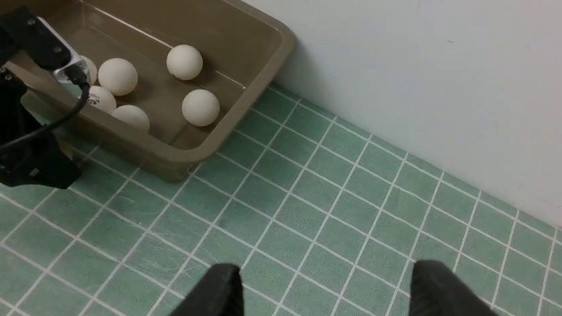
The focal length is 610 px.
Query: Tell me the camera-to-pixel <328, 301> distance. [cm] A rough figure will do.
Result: About 58 cm
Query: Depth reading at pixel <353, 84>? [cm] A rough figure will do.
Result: About 69 cm
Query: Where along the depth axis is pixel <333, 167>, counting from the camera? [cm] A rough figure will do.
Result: About 68 cm
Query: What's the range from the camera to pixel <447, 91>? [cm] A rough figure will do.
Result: About 63 cm
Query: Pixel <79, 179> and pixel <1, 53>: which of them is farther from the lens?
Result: Pixel <79, 179>
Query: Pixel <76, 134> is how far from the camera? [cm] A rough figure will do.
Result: About 63 cm
